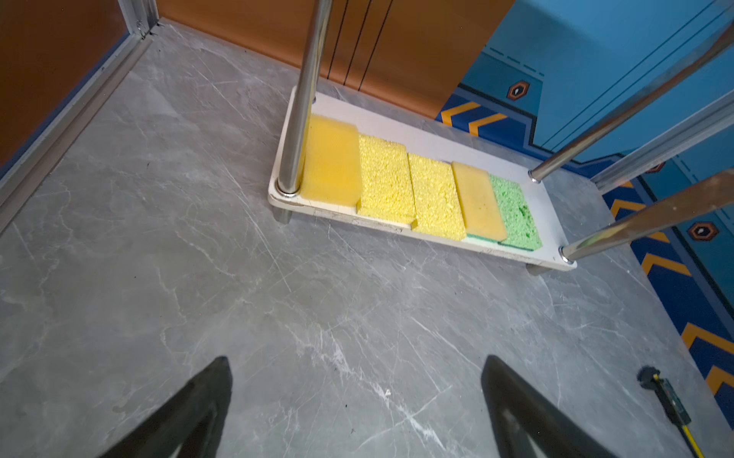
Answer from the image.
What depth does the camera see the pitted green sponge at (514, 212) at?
39.9 cm
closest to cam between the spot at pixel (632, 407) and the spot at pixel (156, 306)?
the spot at pixel (156, 306)
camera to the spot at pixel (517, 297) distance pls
43.5 cm
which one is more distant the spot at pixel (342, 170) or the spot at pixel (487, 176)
the spot at pixel (487, 176)
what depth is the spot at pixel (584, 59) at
52.7 cm
